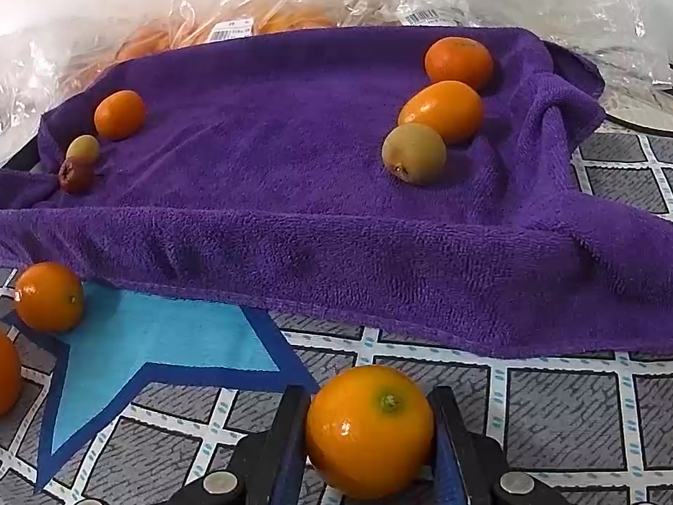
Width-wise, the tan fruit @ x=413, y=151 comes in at 3 centimetres.
